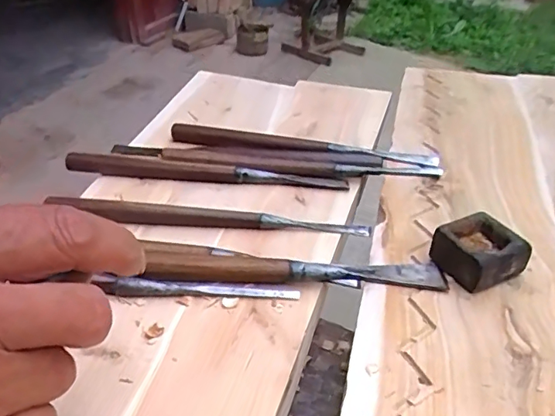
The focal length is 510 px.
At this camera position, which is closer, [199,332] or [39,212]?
[39,212]

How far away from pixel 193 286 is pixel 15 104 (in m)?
2.000

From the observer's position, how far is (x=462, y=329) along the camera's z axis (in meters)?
0.319

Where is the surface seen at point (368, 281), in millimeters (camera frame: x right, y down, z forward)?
(62, 50, 352)

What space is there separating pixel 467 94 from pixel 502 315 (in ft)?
1.155

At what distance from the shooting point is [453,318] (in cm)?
32.7

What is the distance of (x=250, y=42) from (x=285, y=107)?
2.013 metres

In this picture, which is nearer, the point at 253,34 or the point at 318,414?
the point at 318,414

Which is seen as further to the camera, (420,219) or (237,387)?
(420,219)

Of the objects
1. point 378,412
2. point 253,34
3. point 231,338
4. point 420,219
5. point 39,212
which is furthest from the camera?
point 253,34

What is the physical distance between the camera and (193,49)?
8.712ft

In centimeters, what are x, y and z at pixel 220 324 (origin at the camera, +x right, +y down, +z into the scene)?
(-3.7, 7.5, 33.1)

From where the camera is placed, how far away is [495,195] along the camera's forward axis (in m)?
0.429

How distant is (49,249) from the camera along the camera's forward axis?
16.7 centimetres

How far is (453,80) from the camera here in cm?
64.2

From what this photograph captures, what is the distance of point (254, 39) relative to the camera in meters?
2.527

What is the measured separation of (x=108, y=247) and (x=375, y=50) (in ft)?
8.035

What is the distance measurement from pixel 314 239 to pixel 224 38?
2.387 metres

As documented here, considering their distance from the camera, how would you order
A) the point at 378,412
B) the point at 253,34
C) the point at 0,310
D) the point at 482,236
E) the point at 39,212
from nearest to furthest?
the point at 0,310, the point at 39,212, the point at 378,412, the point at 482,236, the point at 253,34

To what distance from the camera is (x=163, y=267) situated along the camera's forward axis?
0.348 metres

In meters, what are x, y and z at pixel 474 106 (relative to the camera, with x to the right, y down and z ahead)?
(0.228, -0.118, 0.594)

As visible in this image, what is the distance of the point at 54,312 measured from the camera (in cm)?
16.3

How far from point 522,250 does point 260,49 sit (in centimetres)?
234.7
